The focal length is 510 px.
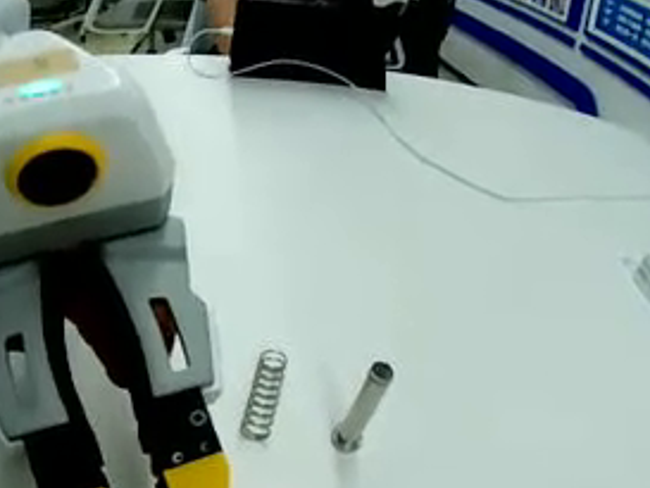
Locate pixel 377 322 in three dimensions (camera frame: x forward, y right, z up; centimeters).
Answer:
(32.8, 3.6, -5.0)

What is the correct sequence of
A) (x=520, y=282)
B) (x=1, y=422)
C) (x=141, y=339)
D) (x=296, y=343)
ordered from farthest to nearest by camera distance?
(x=520, y=282) → (x=296, y=343) → (x=141, y=339) → (x=1, y=422)

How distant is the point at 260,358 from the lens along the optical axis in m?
0.27

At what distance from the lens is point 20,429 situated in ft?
0.39

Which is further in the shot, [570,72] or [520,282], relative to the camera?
[570,72]

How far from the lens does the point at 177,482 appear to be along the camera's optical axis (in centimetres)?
14.2

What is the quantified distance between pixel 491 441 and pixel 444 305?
0.11 meters

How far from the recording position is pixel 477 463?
25.7 centimetres

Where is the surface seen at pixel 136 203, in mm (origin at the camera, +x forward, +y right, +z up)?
(144, -56, 13)

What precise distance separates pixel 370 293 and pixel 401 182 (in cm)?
17.9

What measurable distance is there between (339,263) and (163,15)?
2.15 meters

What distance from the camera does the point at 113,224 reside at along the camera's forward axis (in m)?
0.15

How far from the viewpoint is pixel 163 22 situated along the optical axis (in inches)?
80.72

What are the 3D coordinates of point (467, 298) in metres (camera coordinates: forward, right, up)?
(0.371, 0.110, -0.039)

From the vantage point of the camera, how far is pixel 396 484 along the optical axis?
0.24 metres

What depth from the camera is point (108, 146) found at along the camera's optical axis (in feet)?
0.41

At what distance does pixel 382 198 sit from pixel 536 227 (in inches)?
6.80

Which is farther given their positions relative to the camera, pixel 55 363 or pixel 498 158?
pixel 498 158

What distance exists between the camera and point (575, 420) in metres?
0.30

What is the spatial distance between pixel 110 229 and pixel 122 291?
2.1cm

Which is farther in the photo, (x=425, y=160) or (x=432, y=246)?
(x=425, y=160)

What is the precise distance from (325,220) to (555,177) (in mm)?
378

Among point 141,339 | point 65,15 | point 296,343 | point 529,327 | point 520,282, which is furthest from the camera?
point 65,15
